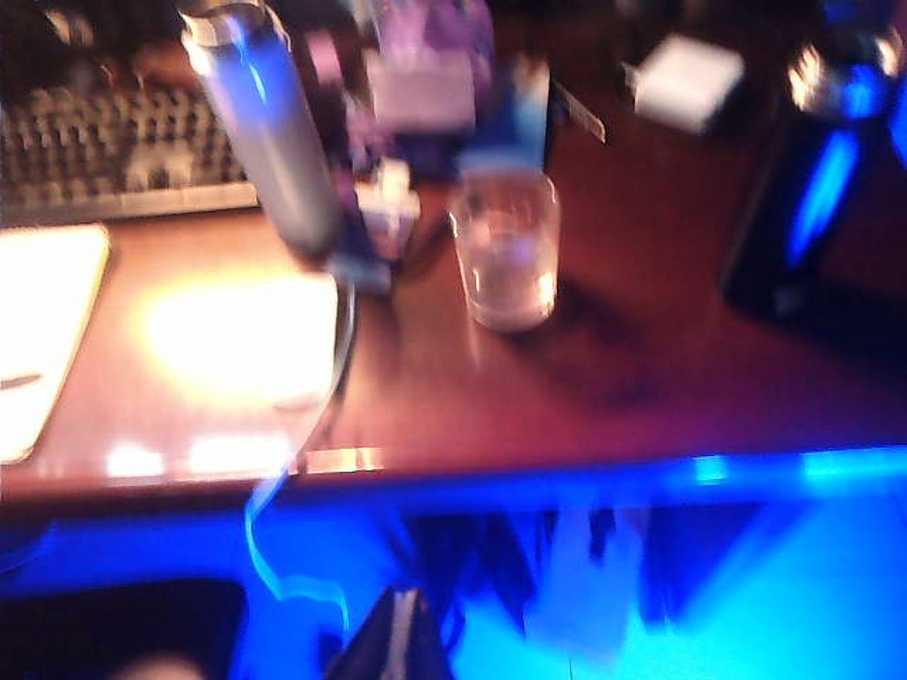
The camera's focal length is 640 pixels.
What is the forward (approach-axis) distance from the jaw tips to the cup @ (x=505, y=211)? 42.2 cm
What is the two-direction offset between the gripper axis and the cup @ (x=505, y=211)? right 3.6 cm / down 7.4 cm
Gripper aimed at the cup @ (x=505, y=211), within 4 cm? no
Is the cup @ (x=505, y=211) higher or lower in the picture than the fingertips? higher
